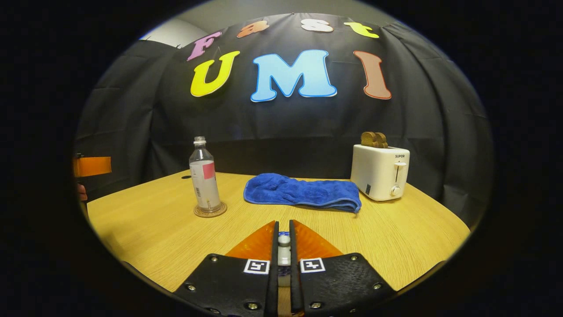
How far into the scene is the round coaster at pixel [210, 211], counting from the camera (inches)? The round coaster at pixel [210, 211] sits 11.5in from the camera.
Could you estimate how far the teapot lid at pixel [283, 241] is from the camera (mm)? The depth of the teapot lid at pixel [283, 241] is 99mm.
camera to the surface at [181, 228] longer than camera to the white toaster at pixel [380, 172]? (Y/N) N
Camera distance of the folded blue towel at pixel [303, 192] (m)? The distance between the lens and the folded blue towel at pixel [303, 192] is 0.381m.
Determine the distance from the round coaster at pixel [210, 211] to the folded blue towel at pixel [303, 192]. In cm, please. From the round coaster at pixel [210, 211] to the folded blue towel at pixel [303, 192] it is 25.7cm.
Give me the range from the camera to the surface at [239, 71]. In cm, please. The range from the camera to the surface at [239, 71] is 52.9cm.
